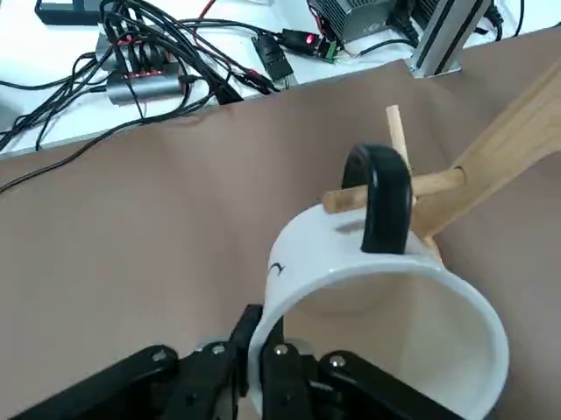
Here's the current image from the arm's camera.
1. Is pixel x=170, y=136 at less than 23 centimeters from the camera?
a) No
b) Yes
a)
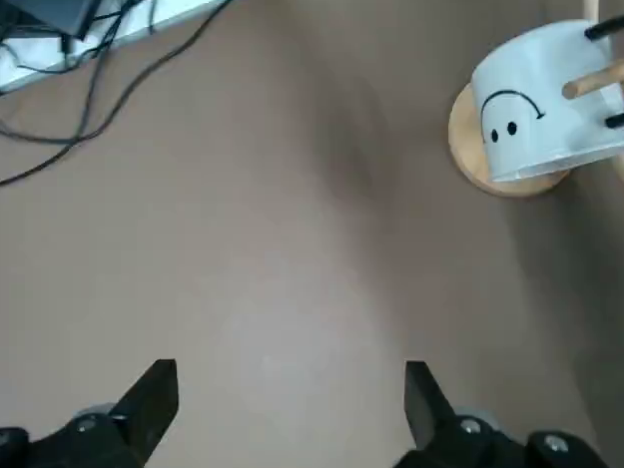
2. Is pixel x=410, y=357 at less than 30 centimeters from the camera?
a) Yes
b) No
b)
